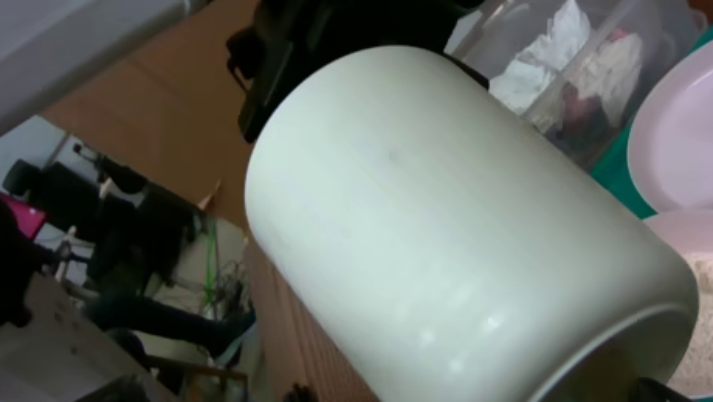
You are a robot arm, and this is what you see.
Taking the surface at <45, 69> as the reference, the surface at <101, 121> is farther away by 57.4 cm.
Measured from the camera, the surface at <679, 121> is 38.9 cm away.
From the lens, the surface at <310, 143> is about 11.0 cm away.
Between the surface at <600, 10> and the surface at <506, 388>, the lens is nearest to the surface at <506, 388>.
